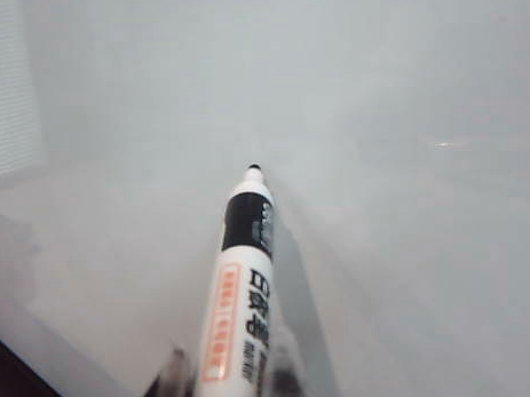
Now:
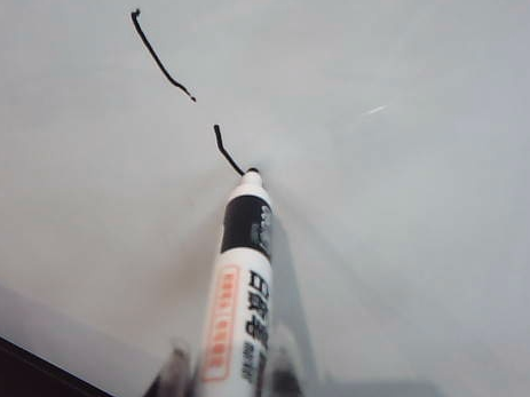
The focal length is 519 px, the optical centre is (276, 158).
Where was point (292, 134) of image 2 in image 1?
[422, 321]
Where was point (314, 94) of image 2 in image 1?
[451, 289]
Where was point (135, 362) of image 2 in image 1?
out of view
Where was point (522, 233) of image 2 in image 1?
out of view
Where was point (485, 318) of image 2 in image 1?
out of view
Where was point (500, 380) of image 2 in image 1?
out of view
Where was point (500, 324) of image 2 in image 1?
out of view
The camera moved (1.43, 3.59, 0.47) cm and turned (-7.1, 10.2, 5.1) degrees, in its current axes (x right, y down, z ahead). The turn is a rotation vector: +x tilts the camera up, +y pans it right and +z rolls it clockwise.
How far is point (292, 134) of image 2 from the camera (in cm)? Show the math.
In image 1: (422, 321)
Lens distortion: small
Corrected for the turn = (422, 321) rotated by (7.1, -10.2, -5.1) degrees = (334, 240)
Disparity in y = 240 − 134 = 106 px
Pixels from centre = 240 − 158 = 82 px
Depth = (focal length × move down − pixels from centre × move ahead) ÷ disparity = (519 × 3.59 − 82 × 0.47) ÷ 106 = (1863.21 − 38.54) ÷ 106 = 1824.67 ÷ 106 = 17.2 cm
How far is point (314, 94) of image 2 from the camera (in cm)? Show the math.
In image 1: (451, 289)
Lens distortion: small
Corrected for the turn = (451, 289) rotated by (7.1, -10.2, -5.1) degrees = (358, 207)
Disparity in y = 207 − 94 = 113 px
Pixels from centre = 207 − 158 = 49 px
Depth = (focal length × move down − pixels from centre × move ahead) ÷ disparity = (519 × 3.59 − 49 × 0.47) ÷ 113 = (1863.21 − 23.03) ÷ 113 = 1840.18 ÷ 113 = 16.3 cm
